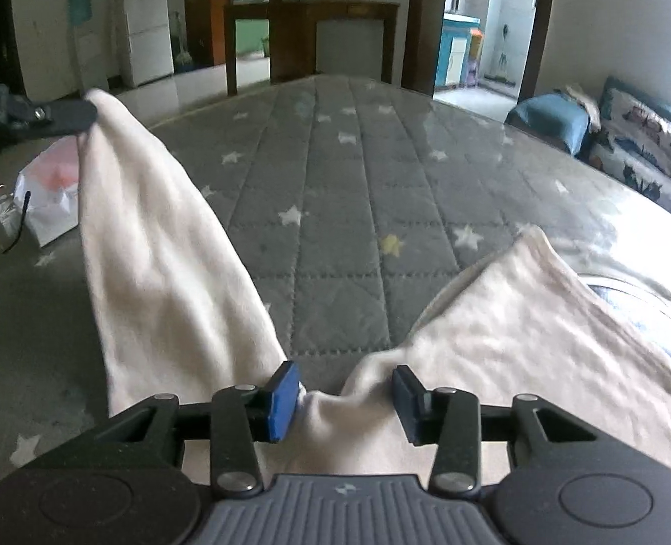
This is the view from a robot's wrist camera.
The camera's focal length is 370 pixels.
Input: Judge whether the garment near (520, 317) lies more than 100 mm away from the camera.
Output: Yes
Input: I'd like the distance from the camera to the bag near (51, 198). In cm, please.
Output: Around 23.4 cm.
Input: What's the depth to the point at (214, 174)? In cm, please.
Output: About 32.6 cm from the camera.
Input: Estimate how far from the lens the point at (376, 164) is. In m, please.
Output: Estimated at 0.344 m.
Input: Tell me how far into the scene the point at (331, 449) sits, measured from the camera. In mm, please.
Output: Close to 139 mm.
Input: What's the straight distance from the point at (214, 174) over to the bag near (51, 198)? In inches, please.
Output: They're about 6.0 in apart.
